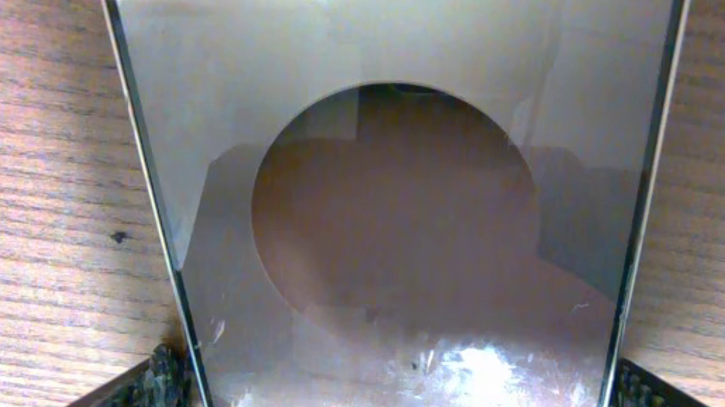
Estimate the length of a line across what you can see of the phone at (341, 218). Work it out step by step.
True size ≈ 8.6 cm
Endpoints: (156, 218), (645, 218)
Size in pixels = 645 − 156 = 489 px
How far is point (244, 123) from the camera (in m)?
0.071
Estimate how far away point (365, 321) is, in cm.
8.4
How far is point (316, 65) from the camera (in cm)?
6.7
